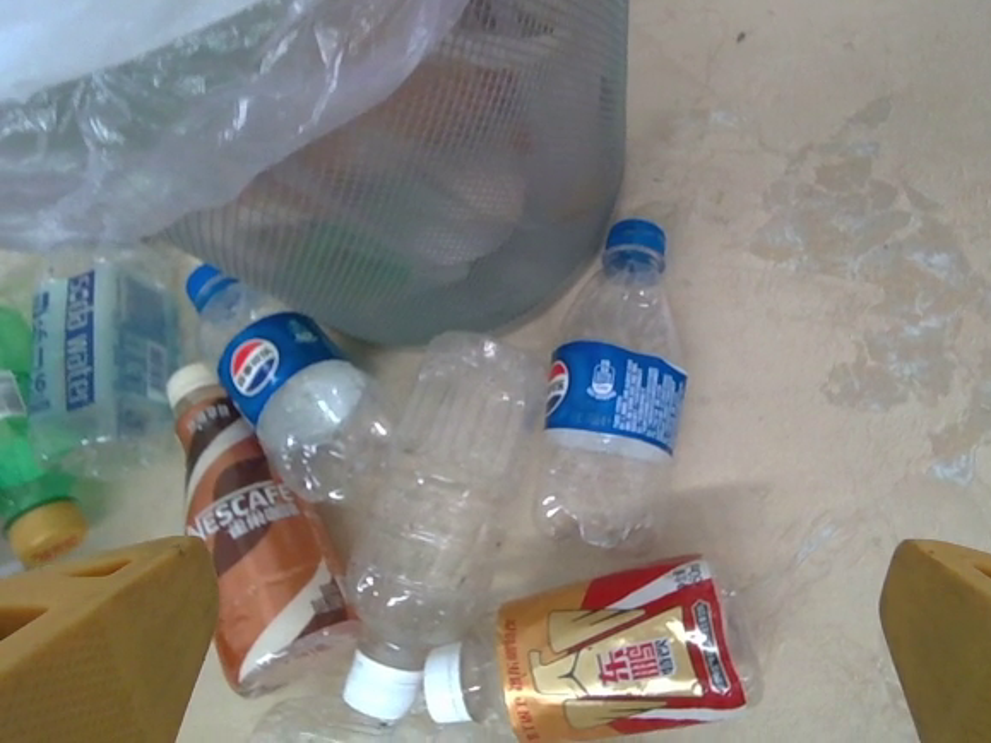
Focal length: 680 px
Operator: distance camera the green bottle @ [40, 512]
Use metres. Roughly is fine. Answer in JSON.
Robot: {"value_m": 0.33}
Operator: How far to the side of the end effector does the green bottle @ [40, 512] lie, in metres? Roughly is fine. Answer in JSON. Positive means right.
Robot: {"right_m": -0.25}
